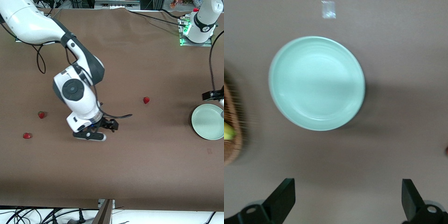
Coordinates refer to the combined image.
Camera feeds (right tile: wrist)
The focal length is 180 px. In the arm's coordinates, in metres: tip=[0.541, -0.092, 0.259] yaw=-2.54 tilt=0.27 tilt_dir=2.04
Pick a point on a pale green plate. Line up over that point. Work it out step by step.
Pale green plate: at (317, 83)
Going straight down, the gripper lands at: (359, 103)
Error right in the image ≈ -0.092 m
Error up in the image ≈ 0.040 m
Image right, in the arm's axes = (cos(yaw), sin(yaw)) = (cos(-2.54), sin(-2.54)) = (-0.824, -0.566)
Image up, in the arm's axes = (-sin(yaw), cos(yaw)) = (0.566, -0.824)
Move = error right × image right + error up × image up = -0.092 × (-0.824, -0.566) + 0.040 × (0.566, -0.824) = (0.098, 0.019) m
New position = tip + move = (0.541, -0.092) + (0.098, 0.019) = (0.639, -0.073) m
Length of the move = √(0.098² + 0.019²) = 0.100 m
Lined up before the move (within 0.02 m)? 0.100 ≥ 0.02, so no
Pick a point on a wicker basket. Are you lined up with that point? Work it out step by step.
Wicker basket: at (230, 147)
Going straight down, the gripper lands at: (359, 103)
Error right in the image ≈ -0.317 m
Error up in the image ≈ -0.109 m
Image right, in the arm's axes = (cos(yaw), sin(yaw)) = (cos(-2.54), sin(-2.54)) = (-0.824, -0.566)
Image up, in the arm's axes = (-sin(yaw), cos(yaw)) = (0.566, -0.824)
Move = error right × image right + error up × image up = -0.317 × (-0.824, -0.566) + (-0.109) × (0.566, -0.824) = (0.200, 0.269) m
New position = tip + move = (0.541, -0.092) + (0.200, 0.269) = (0.741, 0.177) m
Length of the move = √(0.200² + 0.269²) = 0.335 m
Lined up (within 0.02 m)? 0.335 ≥ 0.02, so no
